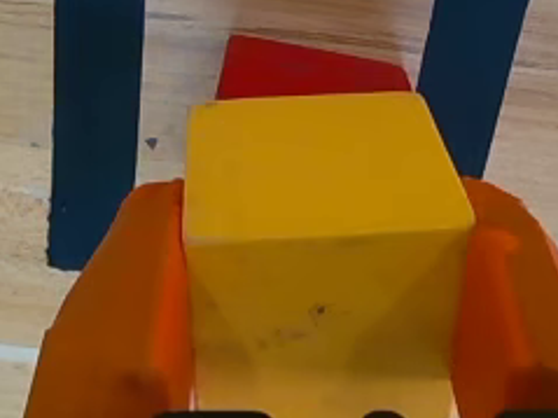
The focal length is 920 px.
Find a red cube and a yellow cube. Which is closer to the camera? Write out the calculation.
Red cube: at (309, 68), depth ≈ 19.9 cm
Yellow cube: at (309, 225), depth ≈ 12.7 cm
Depths: 12.7 < 19.9
Answer: yellow cube
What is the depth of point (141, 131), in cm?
21.3
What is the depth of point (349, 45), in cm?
20.2
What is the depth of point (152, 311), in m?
0.111
